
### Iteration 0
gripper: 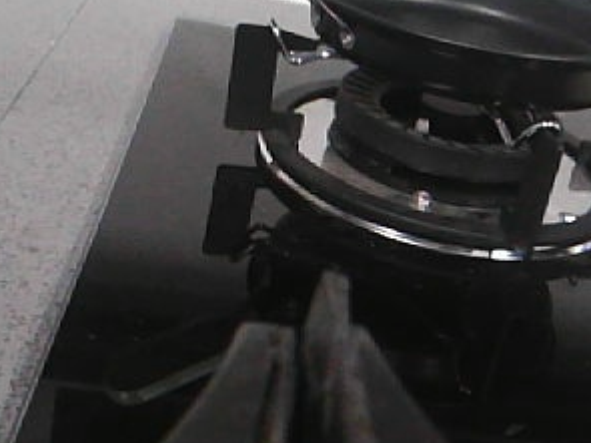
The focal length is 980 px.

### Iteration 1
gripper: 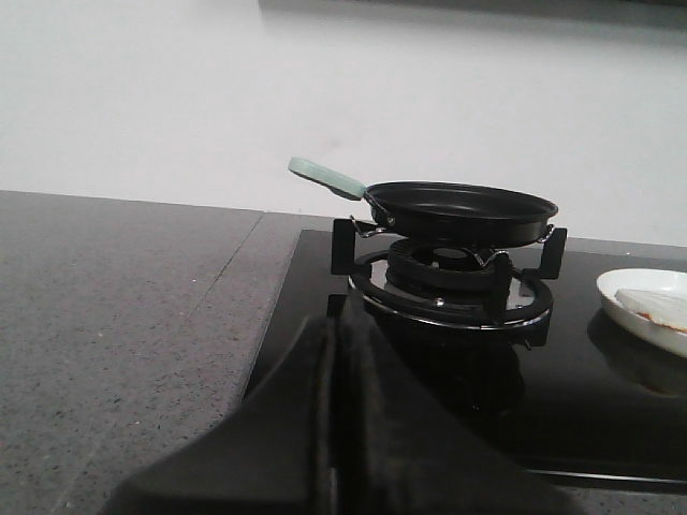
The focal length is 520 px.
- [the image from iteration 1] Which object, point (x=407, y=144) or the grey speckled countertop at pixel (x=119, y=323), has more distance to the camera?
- Point (x=407, y=144).
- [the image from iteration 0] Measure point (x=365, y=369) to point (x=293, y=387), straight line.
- Roughly 11 millimeters.
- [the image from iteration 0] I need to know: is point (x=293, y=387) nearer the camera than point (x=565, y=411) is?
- Yes.
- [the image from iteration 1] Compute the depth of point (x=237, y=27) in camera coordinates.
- Roughly 676 millimeters.
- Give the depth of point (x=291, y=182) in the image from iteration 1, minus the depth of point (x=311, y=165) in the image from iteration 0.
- 306 millimeters.
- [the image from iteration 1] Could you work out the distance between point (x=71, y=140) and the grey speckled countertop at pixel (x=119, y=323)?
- Roughly 445 millimeters.
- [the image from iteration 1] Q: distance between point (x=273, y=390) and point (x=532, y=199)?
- Roughly 443 millimeters.
